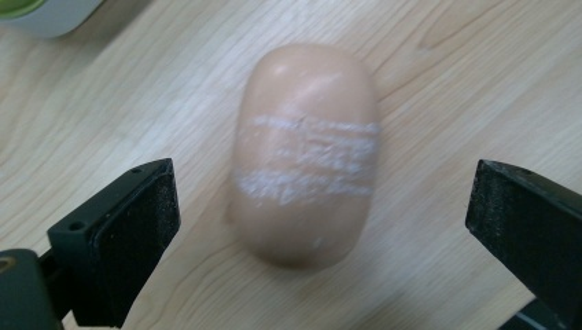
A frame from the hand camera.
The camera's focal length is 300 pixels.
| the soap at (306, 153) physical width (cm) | 5.4 |
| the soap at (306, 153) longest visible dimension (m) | 0.086 |
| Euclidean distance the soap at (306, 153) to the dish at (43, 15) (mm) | 108 |
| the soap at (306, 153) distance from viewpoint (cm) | 10.7 |
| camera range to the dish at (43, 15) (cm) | 10.8 |
